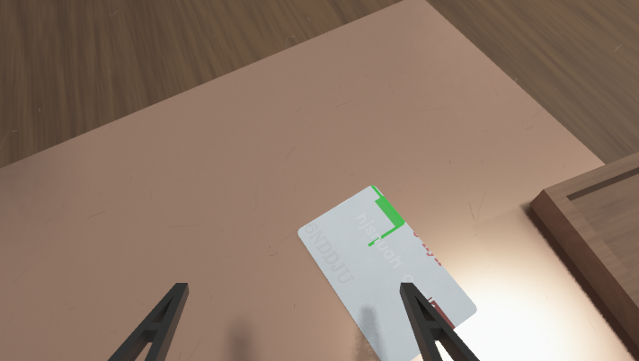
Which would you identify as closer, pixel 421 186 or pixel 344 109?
pixel 421 186

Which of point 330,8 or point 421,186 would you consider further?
point 330,8

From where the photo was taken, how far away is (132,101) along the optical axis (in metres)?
0.271

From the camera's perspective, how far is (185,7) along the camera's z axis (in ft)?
1.054

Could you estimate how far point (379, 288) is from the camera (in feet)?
0.633

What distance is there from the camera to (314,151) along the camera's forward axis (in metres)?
0.239

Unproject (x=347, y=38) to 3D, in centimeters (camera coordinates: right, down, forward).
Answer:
(2.1, -10.8, 28.8)

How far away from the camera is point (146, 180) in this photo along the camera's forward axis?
236 millimetres

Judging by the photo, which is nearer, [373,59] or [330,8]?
[373,59]

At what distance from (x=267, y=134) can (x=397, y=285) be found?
125mm

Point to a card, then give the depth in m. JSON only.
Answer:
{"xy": [375, 269], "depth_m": 0.198}

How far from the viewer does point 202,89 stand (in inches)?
10.71

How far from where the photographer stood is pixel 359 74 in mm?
269

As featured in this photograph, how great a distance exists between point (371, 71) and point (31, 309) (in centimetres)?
25.4

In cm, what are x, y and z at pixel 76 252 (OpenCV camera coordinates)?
(-14.2, 4.2, 21.4)

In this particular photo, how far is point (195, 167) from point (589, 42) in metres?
0.281

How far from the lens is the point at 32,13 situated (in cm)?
33.4

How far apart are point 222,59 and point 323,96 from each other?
88 mm
